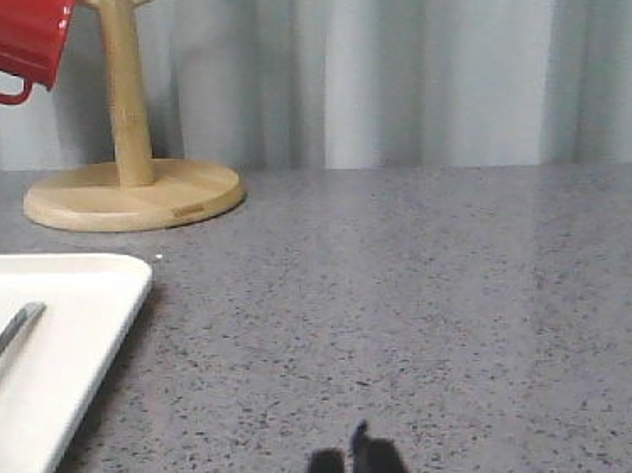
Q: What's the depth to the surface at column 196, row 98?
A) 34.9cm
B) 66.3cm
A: B
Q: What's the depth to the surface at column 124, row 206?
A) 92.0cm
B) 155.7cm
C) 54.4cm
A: C
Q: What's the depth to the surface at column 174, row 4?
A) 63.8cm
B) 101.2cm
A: A
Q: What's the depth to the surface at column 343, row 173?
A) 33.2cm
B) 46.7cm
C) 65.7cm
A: C
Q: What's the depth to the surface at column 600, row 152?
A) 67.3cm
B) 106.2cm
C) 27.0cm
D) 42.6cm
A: A
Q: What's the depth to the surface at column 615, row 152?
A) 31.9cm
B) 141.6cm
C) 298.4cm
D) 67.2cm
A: D
